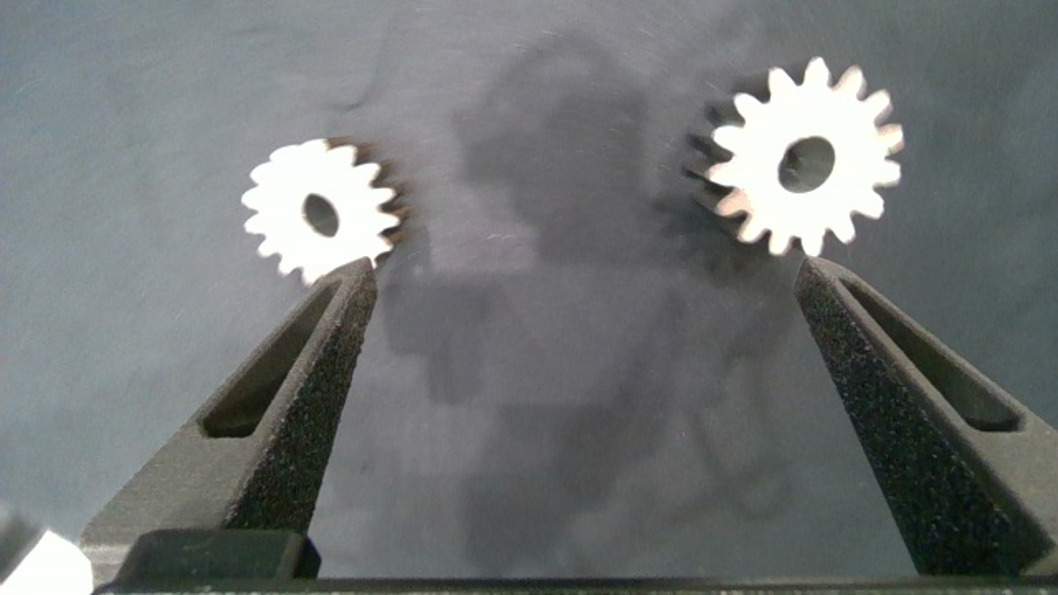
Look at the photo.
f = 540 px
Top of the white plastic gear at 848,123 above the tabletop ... 3 centimetres
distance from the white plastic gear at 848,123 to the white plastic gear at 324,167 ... 14 centimetres
